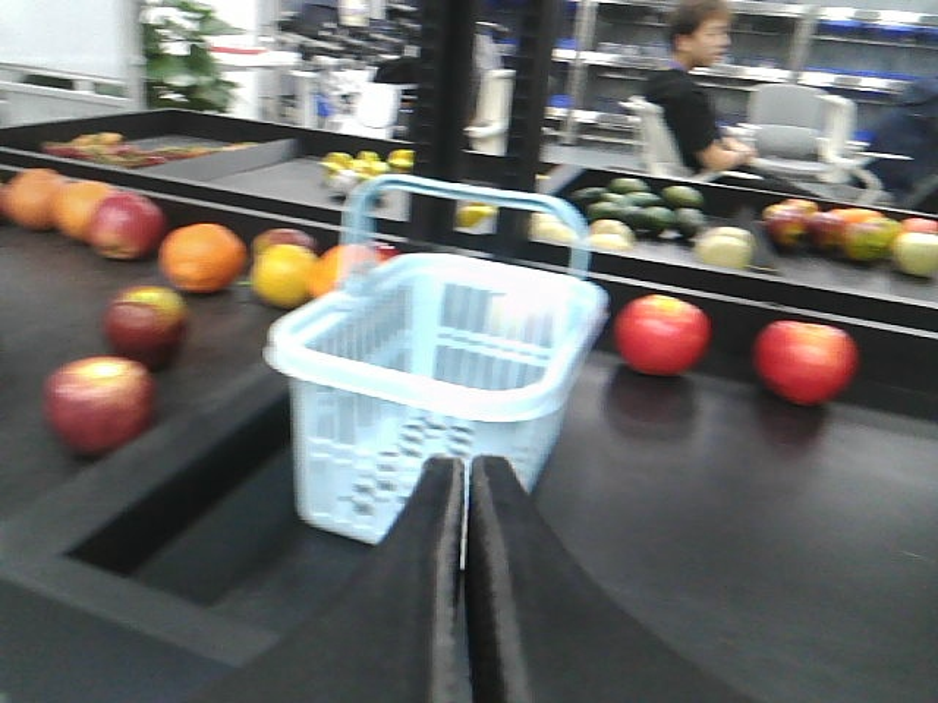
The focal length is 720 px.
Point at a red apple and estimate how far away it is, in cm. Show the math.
Pixel: (663, 333)
Edge pixels: (614, 334), (710, 334)
Span in the image = 710 - 614 = 96 px
True span ~ 10.9 cm
Depth = focal length * true span / span in the image = 720 * 10.9 / 96 = 81.8 cm
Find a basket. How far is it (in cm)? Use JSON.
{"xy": [447, 355], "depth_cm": 72.4}
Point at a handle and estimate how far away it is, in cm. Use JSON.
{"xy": [362, 198], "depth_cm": 57.7}
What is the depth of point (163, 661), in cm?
35.8
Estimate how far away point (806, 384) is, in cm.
79.1
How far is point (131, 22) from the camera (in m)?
1.928
